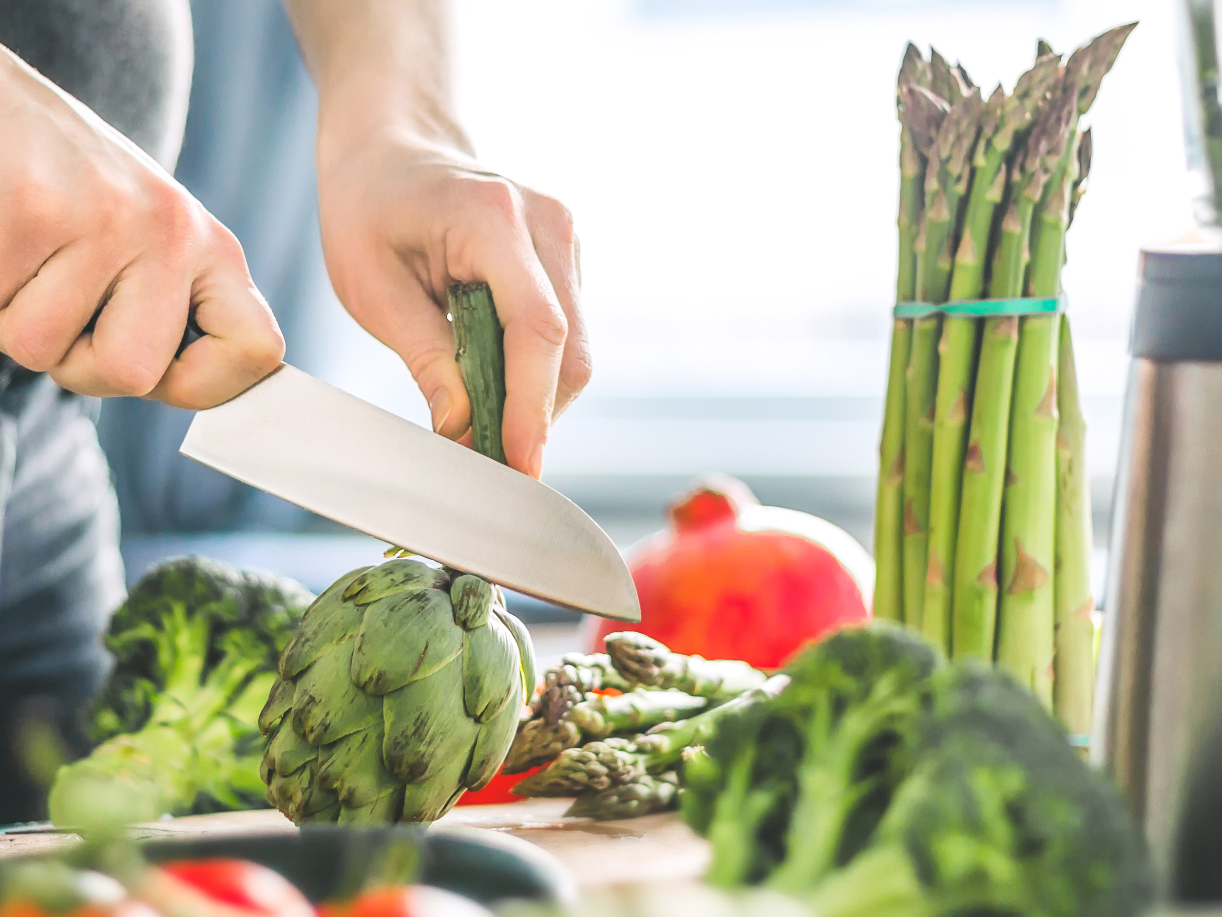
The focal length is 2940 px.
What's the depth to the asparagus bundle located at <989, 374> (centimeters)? Looks like 100.5cm.
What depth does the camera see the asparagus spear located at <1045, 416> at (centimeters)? About 100.7cm from the camera.
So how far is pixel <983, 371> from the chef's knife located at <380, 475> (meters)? Straight line: 0.239m.
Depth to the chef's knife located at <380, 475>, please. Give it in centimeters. About 88.5cm from the camera.
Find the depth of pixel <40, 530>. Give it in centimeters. I'd estimate 116.6cm.
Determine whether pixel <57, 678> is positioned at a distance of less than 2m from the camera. yes
